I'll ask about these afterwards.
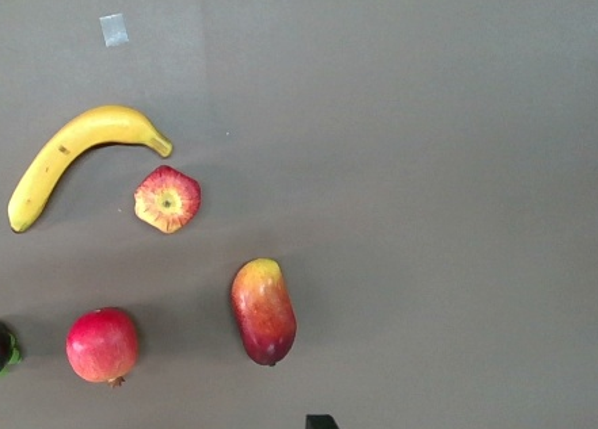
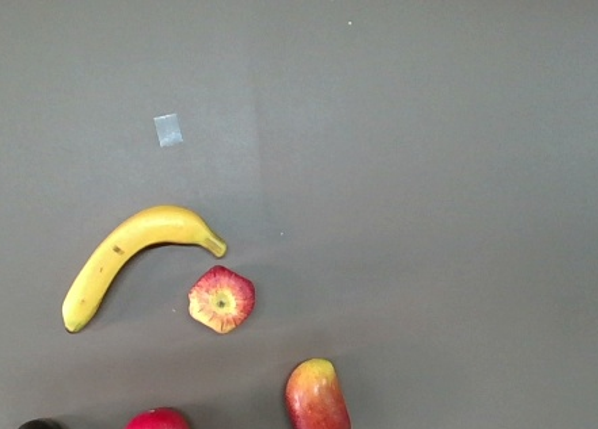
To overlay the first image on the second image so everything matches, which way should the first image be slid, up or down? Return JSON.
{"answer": "down"}

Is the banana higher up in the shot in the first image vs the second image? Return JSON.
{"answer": "yes"}

